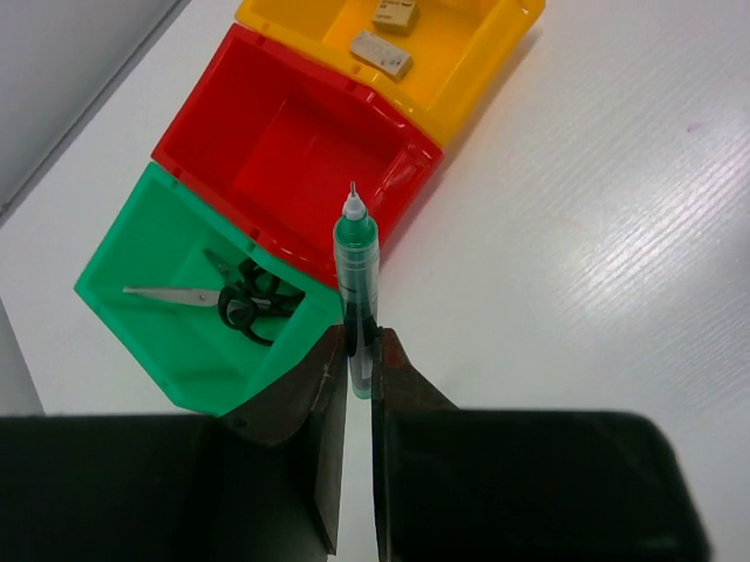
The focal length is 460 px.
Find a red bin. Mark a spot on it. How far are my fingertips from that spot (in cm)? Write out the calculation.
Where the fingertips would meet: at (360, 337), depth ≈ 14.9 cm
Red bin: at (305, 152), depth ≈ 38.3 cm
Ahead = object depth - fingertip depth = 38.3 - 14.9 = 23.4 cm
Right of the fingertips ≈ -5.5 cm
Down from the fingertips ≈ -12.9 cm
Total distance = √(ahead² + right² + down²) = √(23.4² + (-5.5)² + (-12.9)²) = 27.3 cm
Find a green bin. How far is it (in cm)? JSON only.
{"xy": [152, 281], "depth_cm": 39.7}
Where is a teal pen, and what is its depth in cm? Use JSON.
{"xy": [355, 264], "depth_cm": 11.4}
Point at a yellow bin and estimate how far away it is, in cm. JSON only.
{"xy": [469, 59], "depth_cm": 29.5}
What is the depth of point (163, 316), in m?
0.381
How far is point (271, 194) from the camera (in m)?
0.390
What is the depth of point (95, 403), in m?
0.440
